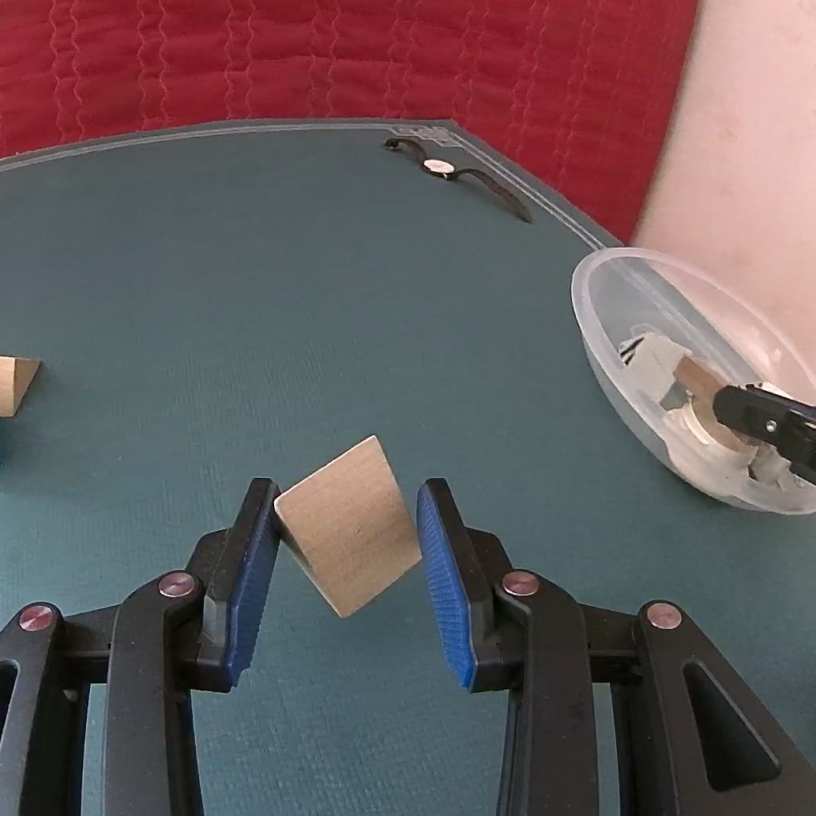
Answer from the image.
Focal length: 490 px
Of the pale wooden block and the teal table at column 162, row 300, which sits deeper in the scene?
the teal table
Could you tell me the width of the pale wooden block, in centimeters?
3.0 cm
